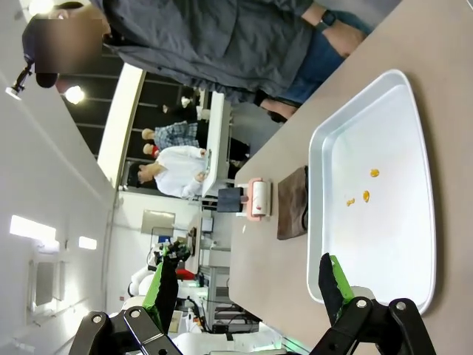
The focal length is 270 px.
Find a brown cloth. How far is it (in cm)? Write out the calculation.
Location: (293, 200)
Opposite edges: (292, 237), (293, 172)
Apparent span = √((293 − 292)² + (237 − 172)²) = 65 px
Real span ≈ 16.6 cm
Distance = focal length × real span / apparent span = 270 × 16.6 / 65 = 69.0 cm
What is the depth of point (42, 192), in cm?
245.1
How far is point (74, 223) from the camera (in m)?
3.430
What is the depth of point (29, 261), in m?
2.109
